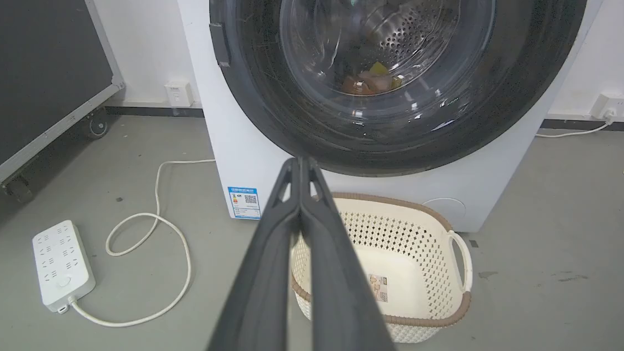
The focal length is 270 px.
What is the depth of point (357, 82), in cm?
49.3
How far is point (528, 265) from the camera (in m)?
0.610
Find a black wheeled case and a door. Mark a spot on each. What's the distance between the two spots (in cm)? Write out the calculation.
Black wheeled case: at (23, 66), depth ≈ 72.5 cm
Door: at (262, 94), depth ≈ 45.0 cm
Difference across the image ≈ 73.7 cm
Depth difference = 72.5 − 45.0 = 27.5 cm
Distance = √(difference across the image² + depth difference²) = √(73.7² + 27.5²) = 78.7 cm
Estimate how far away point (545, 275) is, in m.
0.586
